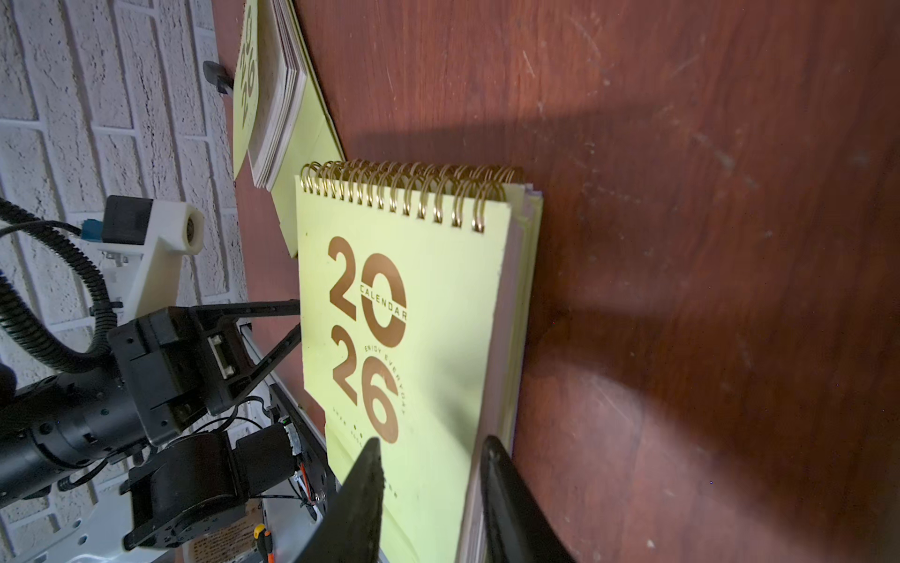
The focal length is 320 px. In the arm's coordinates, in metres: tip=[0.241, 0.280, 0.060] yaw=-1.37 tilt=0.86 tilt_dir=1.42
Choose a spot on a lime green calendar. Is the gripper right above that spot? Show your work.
Lime green calendar: pixel (417, 239)
Going straight down, the gripper lands at: (460, 441)
Offset right in the image ~ -0.022 m
Offset up in the image ~ 0.059 m
Image right, in the arm's axes = (cos(yaw), sin(yaw)) = (cos(-1.37), sin(-1.37)) = (0.199, -0.980)
Image up, in the arm's axes = (-sin(yaw), cos(yaw)) = (0.980, 0.199)
Move = offset right * image right + offset up * image up = -0.022 * (0.199, -0.980) + 0.059 * (0.980, 0.199) = (0.053, 0.033) m
New position = tip + move = (0.241, 0.280) + (0.053, 0.033) = (0.294, 0.313) m
Distance to move = sqrt(0.053**2 + 0.033**2) = 0.062 m
Lined up (within 0.02 m)? 0.062 >= 0.02, so no
